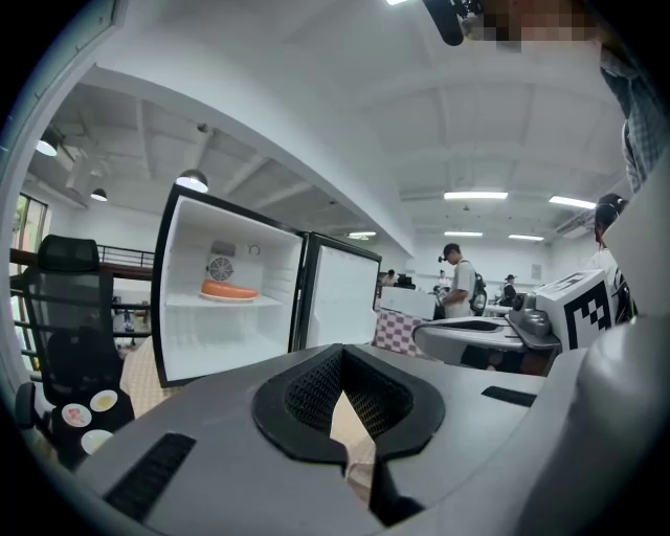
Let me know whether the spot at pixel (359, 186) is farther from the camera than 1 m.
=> Yes.
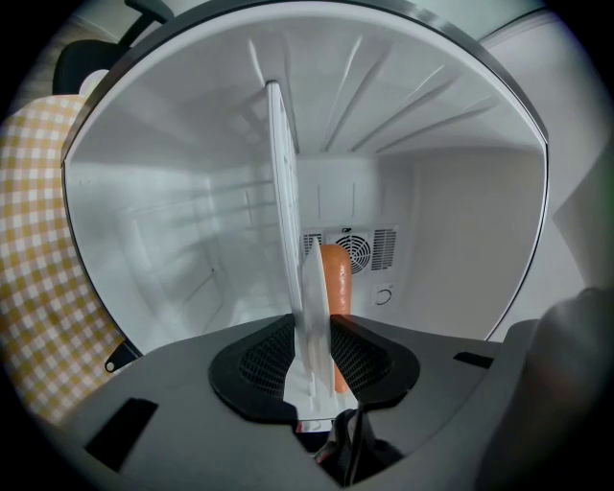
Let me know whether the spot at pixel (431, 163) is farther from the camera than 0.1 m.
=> Yes.
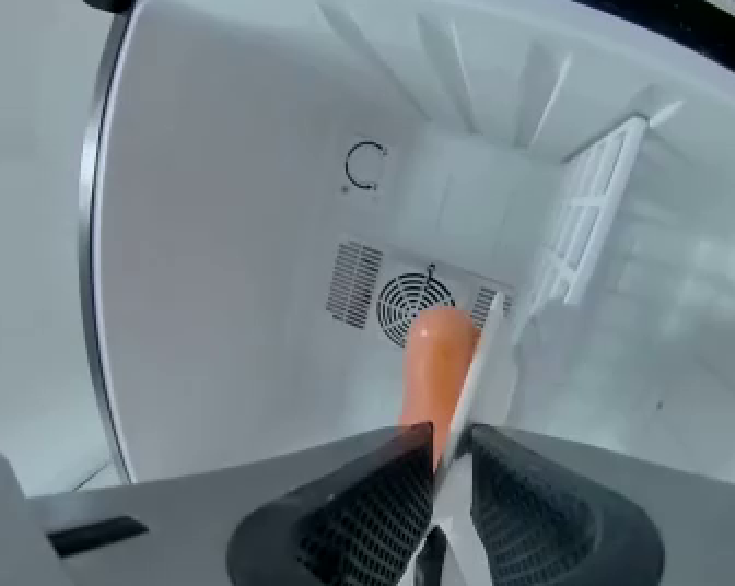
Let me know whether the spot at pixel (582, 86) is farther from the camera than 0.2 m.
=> No.
